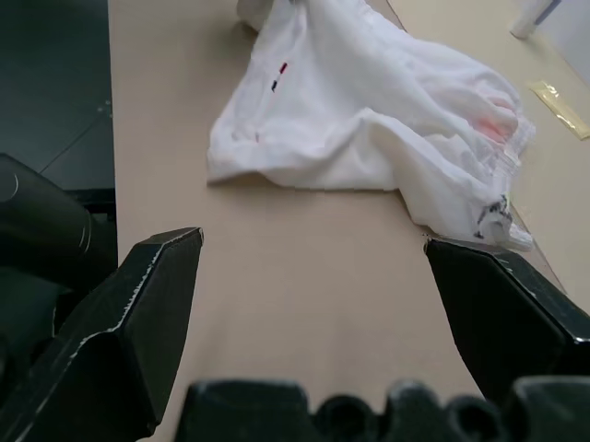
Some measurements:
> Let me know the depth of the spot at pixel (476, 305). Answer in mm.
78 millimetres.
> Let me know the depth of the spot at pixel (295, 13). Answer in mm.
315 millimetres.
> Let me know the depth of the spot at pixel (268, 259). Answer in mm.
243 millimetres.
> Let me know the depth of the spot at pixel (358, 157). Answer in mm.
293 millimetres.
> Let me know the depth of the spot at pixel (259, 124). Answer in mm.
277 millimetres.
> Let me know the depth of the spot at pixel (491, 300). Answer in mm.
72 millimetres.
